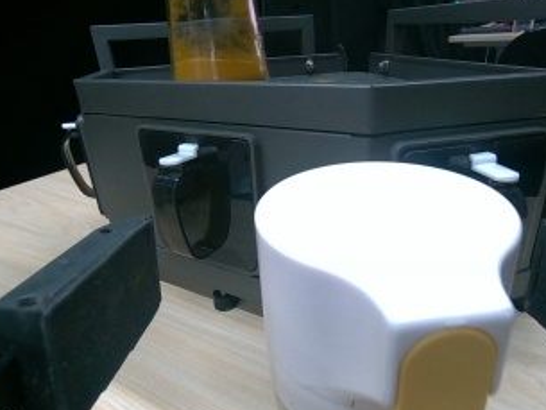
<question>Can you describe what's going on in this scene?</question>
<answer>A white, rounded container with a tan tab stands in the foreground on a light wood-grain surface, with a dark gripper finger at the left. Behind it is a large dark grey unit with black handled drawers that have white tabs, and a clear container holding something orange sits on top. The background is mostly dark.</answer>
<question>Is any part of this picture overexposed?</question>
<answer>Yes, the flat top in the foreground is so bright that it shows almost no surface detail.</answer>
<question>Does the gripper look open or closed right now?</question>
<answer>It looks open.</answer>
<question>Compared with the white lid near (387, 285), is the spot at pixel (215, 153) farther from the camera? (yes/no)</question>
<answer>yes</answer>
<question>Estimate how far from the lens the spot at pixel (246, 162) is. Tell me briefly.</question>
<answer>It's 19.6 cm away.</answer>
